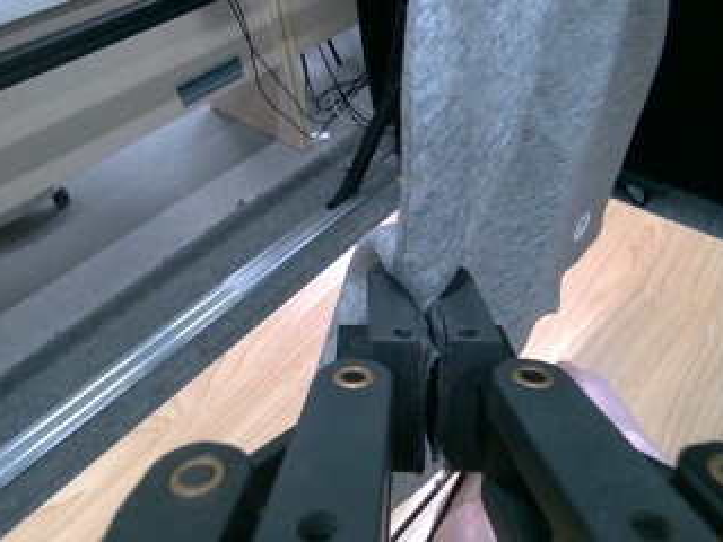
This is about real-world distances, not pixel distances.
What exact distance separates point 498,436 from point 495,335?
0.053ft

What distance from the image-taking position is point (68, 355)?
120.1 centimetres

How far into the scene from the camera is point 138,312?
1274 mm

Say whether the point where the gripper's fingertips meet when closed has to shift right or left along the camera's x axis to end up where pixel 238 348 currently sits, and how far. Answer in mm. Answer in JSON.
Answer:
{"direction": "left", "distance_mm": 130}

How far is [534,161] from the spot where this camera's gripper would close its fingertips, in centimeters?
5.1

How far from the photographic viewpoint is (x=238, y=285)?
1306 millimetres

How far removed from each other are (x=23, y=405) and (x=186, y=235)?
0.592 meters

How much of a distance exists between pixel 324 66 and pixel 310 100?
37.6 centimetres

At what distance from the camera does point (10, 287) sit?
1.379 meters

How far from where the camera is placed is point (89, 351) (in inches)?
47.46

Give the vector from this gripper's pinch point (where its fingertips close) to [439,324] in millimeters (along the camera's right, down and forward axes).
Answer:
(3, 3, -24)

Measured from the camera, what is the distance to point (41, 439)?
1.056 m

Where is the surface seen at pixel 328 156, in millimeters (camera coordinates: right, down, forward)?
(-112, -391, 1677)

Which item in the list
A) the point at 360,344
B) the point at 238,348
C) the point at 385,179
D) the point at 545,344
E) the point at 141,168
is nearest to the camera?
the point at 360,344

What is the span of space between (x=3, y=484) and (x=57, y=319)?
42.3 cm

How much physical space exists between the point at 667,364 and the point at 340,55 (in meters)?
2.061

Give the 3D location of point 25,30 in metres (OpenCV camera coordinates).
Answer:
(-0.667, -0.479, 0.964)

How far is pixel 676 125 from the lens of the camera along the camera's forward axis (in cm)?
119.7

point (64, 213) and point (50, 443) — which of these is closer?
point (50, 443)

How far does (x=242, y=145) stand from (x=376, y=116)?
0.589 m

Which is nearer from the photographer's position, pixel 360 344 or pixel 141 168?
pixel 360 344

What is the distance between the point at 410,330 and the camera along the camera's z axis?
0.082 metres

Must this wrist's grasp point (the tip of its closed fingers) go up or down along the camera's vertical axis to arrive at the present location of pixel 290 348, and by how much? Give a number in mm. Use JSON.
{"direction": "down", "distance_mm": 68}

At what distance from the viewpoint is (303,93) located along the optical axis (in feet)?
5.361

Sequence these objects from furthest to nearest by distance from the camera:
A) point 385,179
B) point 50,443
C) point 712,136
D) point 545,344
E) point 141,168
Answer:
point 141,168, point 385,179, point 712,136, point 50,443, point 545,344

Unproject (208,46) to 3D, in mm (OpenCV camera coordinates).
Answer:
(-405, -598, 1294)

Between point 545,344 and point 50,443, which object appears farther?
point 50,443
